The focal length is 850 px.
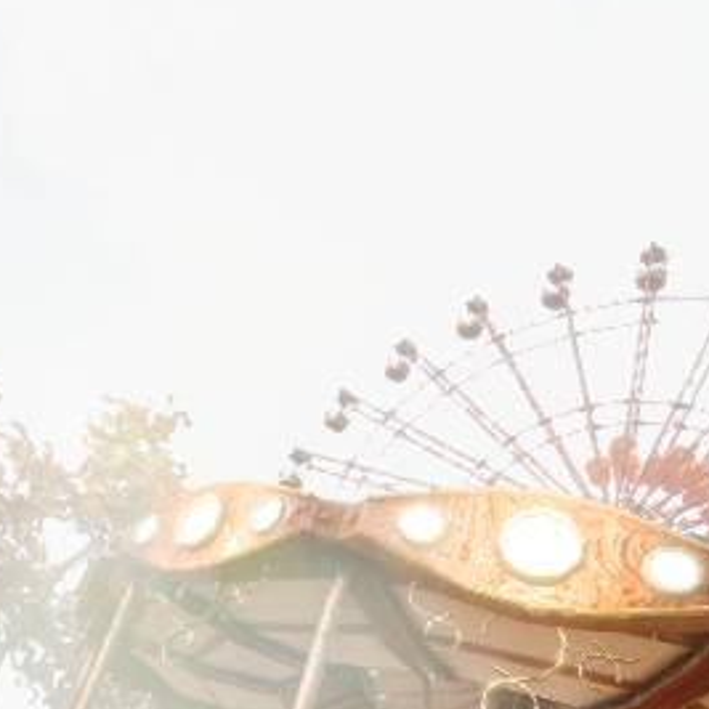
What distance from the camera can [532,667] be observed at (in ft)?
16.9

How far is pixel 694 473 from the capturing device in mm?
48488

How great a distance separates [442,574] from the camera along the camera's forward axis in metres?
4.29

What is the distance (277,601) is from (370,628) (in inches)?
25.2

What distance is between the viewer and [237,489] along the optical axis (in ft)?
17.2

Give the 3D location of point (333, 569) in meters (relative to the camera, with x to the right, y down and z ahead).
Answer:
(-0.15, 1.31, 5.02)

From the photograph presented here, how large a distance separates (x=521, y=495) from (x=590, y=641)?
37.0 inches

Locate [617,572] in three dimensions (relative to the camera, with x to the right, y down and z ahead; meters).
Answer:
(1.19, 1.07, 4.25)

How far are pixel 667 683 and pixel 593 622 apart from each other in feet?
3.08

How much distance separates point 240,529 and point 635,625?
212cm

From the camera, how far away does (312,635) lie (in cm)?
581

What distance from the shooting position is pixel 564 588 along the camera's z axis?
4.22 m

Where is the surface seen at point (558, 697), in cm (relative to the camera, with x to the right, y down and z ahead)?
(126, 223, 557)

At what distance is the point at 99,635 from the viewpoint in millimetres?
7254

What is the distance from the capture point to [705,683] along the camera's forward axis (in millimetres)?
4659

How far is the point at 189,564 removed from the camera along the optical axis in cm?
503

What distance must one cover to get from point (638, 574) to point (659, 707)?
4.01 ft
